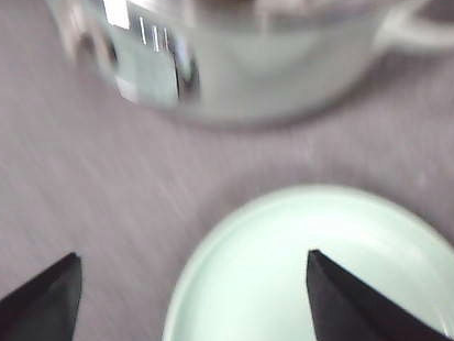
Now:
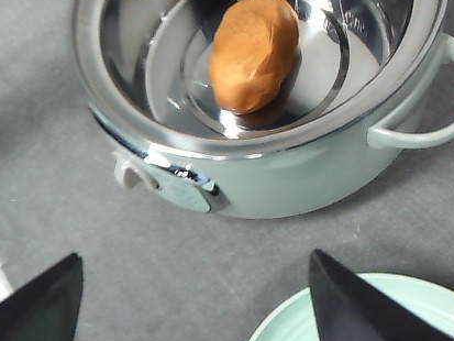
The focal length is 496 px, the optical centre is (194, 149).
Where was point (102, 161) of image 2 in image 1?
[20, 36]
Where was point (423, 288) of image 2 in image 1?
[377, 209]
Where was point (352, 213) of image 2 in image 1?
[306, 130]
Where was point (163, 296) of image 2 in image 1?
[90, 201]
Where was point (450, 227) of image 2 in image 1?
[398, 153]
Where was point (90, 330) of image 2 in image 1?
out of view
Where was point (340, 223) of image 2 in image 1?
[293, 139]
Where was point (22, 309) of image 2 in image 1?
on the gripper
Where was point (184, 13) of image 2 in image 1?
out of view
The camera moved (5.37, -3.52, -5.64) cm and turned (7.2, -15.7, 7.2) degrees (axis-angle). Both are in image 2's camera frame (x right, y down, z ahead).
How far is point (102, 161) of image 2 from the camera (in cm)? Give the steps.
In image 1: (20, 36)
Lens distortion: small
With the camera's turn undone = (20, 36) rotated by (-7.2, 15.7, -7.2) degrees = (156, 117)
Parallax in x = 156 - 102 = 54 px
Pixels from centre = 156 - 194 = -38 px
Depth = (focal length * move right - pixels from centre * move ahead) / parallax = (496 * 5.37 - (-38) * (-5.64)) / 54 = (2663.52 - 214.32) / 54 = 2449.2 / 54 = 45.4 cm
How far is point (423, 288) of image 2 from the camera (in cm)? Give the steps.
In image 1: (377, 209)
Lens distortion: small
With the camera's turn undone = (377, 209) rotated by (-7.2, 15.7, -7.2) degrees = (573, 251)
Parallax in x = 573 - 423 = 150 px
Pixels from centre = 573 - 194 = 379 px
Depth = (focal length * move right - pixels from centre * move ahead) / parallax = (496 * 5.37 - 379 * (-5.64)) / 150 = (2663.52 - (-2137.56)) / 150 = 4801.08 / 150 = 32.0 cm
